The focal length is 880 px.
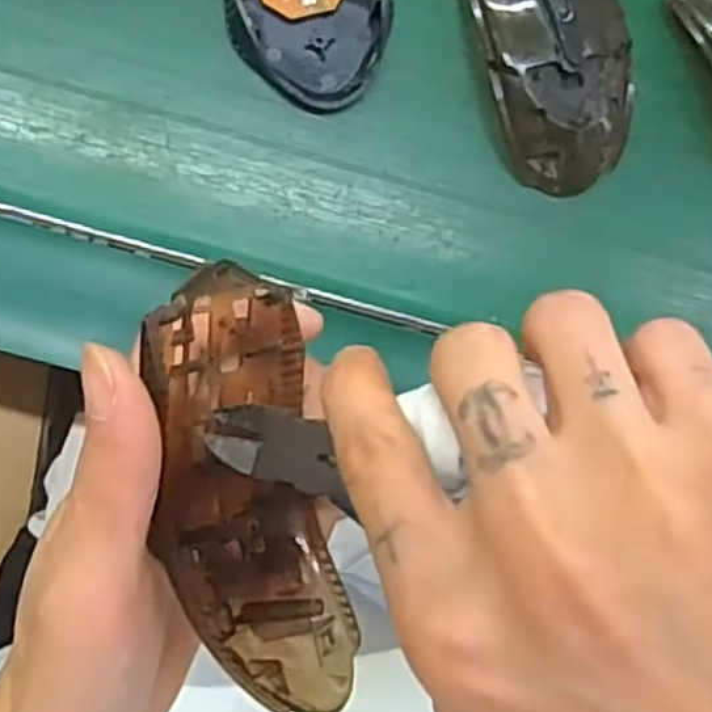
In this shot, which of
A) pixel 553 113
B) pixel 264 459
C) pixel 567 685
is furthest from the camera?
pixel 553 113

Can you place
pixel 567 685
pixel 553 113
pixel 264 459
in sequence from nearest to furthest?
1. pixel 567 685
2. pixel 264 459
3. pixel 553 113

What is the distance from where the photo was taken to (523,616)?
0.16 m

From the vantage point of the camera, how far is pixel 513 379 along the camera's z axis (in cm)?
18.5

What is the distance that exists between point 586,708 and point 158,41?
0.940 ft

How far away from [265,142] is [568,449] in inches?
8.52

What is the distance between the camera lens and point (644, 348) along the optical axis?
0.626 feet

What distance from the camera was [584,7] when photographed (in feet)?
1.11

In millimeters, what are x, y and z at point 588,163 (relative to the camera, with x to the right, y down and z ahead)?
(93, -78, 350)

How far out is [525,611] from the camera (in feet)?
0.53

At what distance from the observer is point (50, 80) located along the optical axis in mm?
337

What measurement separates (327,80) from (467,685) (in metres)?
0.25

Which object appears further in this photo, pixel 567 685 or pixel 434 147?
pixel 434 147

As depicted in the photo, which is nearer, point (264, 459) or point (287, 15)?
point (264, 459)

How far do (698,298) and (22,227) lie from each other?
279mm

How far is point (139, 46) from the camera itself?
342 mm

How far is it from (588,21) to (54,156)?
0.22 m

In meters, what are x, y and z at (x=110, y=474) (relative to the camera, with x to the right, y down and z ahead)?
(-0.053, 0.025, 0.191)

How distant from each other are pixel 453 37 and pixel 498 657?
0.873 feet

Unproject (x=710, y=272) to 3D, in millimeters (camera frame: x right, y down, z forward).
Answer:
(149, -37, 377)

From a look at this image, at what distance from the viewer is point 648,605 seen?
0.529ft

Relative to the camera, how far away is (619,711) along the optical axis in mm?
161
